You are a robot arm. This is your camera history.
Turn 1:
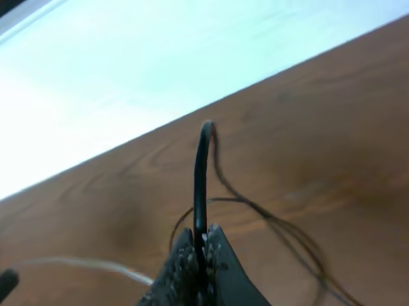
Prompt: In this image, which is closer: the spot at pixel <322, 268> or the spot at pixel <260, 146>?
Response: the spot at pixel <322, 268>

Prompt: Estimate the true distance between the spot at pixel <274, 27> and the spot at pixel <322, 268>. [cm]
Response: 45.8 cm

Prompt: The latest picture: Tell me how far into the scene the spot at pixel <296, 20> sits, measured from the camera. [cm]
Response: 56.8 cm

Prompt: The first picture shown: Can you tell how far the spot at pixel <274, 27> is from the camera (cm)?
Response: 57.2 cm

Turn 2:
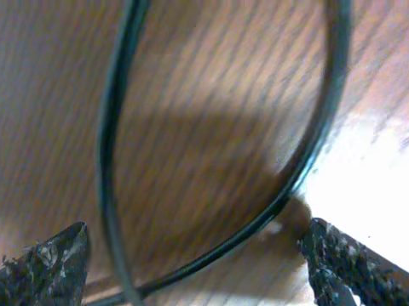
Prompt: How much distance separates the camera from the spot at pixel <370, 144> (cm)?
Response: 9.4 cm

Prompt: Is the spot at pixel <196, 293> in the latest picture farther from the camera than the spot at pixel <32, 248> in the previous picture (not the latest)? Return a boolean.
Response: false

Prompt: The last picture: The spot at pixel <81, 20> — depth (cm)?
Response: 9.8 cm

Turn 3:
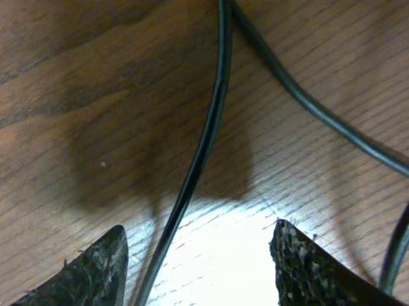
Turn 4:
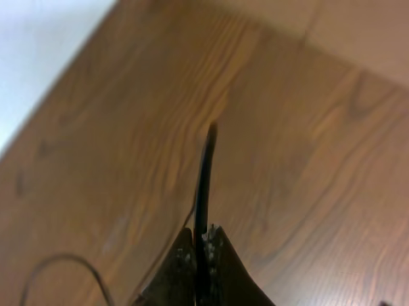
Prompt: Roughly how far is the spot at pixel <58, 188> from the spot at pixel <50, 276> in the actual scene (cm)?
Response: 16.0 cm

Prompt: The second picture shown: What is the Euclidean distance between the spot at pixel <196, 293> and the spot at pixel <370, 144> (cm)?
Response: 8.3 cm

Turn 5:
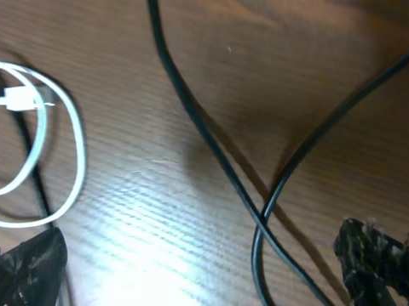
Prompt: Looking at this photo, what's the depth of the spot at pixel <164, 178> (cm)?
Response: 16.4 cm

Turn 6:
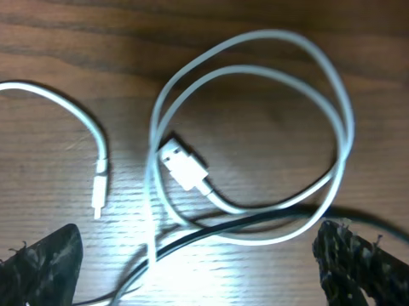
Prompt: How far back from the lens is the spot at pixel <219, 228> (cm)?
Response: 15.3 cm

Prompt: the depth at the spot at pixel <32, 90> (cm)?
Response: 13.5 cm

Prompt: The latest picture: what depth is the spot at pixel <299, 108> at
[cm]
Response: 14.4 cm

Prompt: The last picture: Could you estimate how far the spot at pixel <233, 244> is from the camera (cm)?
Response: 15.8 cm

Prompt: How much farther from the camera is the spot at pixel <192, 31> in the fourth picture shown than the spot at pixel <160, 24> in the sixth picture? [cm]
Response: 44.3 cm

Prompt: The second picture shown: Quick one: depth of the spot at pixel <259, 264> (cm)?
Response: 10.3 cm

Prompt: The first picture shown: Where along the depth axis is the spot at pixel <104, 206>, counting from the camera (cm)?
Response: 64.6 cm

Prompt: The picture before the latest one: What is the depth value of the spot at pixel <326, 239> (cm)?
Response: 15.4 cm

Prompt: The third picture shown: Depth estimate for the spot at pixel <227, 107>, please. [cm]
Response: 11.0 cm

